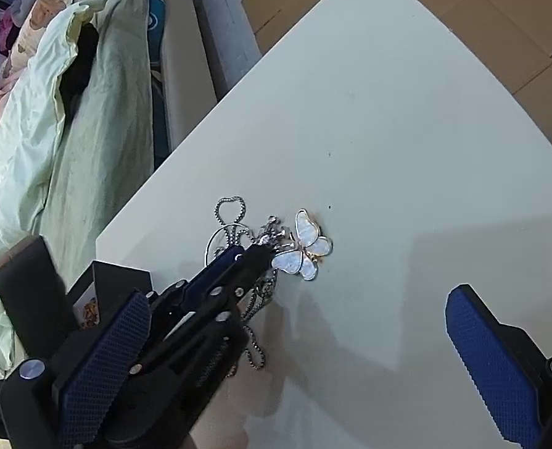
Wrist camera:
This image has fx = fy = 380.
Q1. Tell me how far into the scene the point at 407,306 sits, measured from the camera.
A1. 0.18m, roughly.

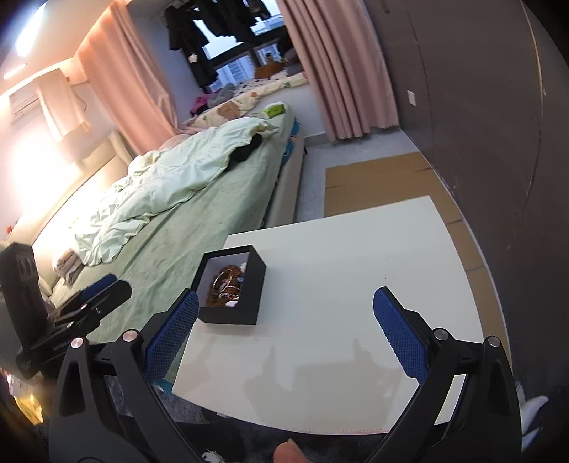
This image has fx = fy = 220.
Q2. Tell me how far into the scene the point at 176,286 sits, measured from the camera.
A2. 0.45m, roughly.

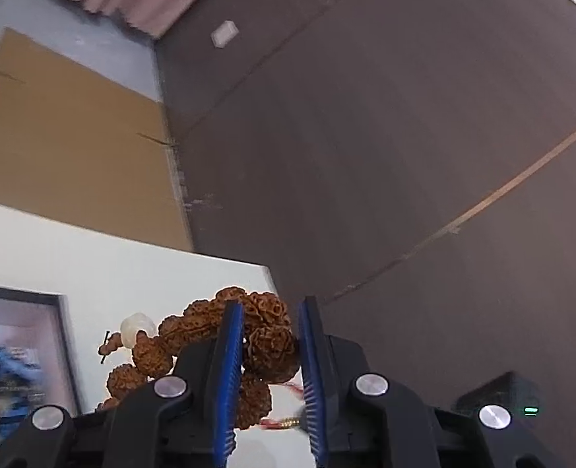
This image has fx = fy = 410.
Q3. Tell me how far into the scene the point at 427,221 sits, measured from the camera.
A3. 0.80m, roughly.

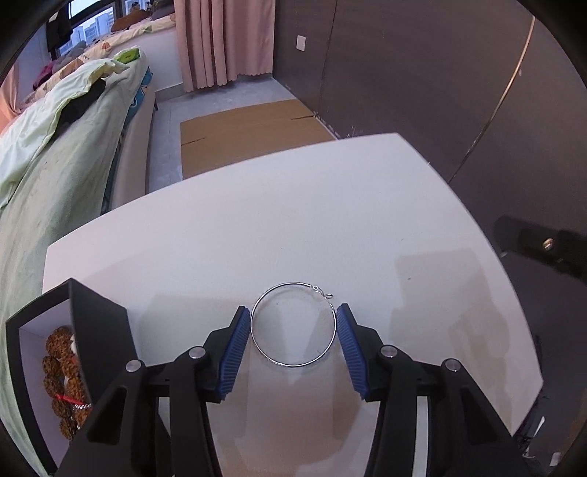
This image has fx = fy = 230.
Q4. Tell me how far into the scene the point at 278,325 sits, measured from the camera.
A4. 0.14m, roughly.

